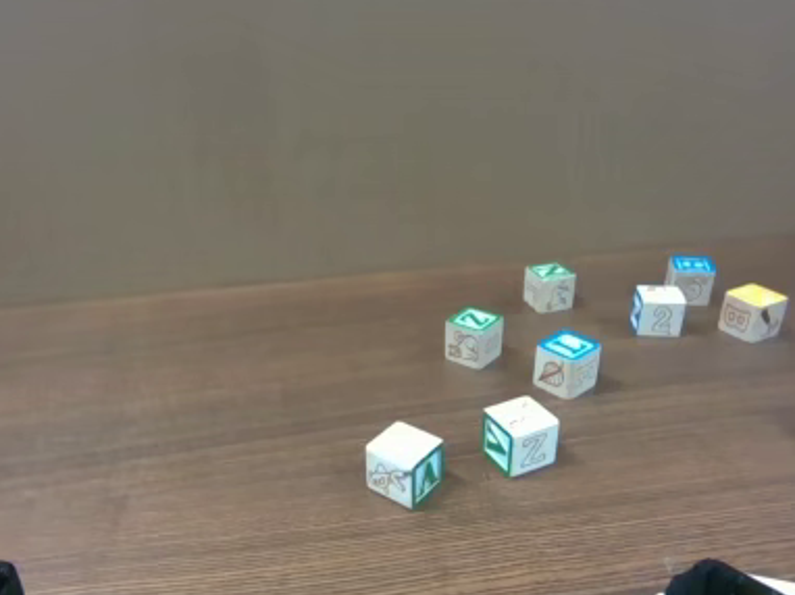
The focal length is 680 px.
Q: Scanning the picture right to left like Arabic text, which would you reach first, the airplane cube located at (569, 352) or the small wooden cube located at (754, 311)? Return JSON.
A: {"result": "the small wooden cube"}
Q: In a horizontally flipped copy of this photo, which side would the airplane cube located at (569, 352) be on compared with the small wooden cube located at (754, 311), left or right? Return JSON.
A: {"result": "right"}
